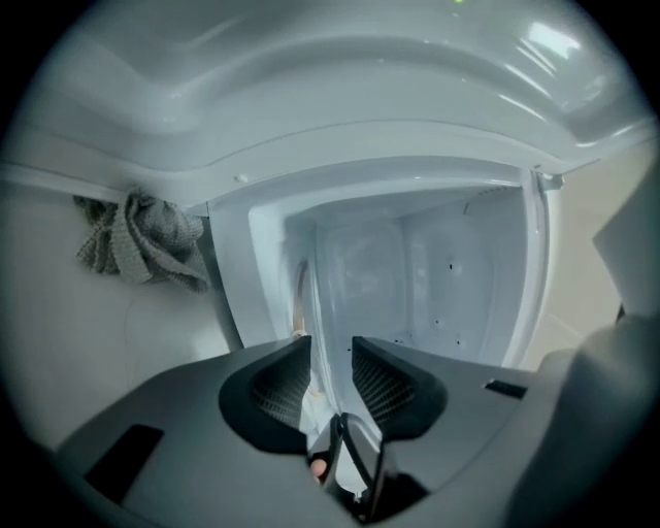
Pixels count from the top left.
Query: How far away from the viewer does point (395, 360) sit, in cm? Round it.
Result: Close to 6cm.
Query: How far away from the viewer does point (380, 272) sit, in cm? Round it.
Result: Close to 30cm.
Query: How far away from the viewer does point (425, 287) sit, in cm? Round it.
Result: Close to 25cm.
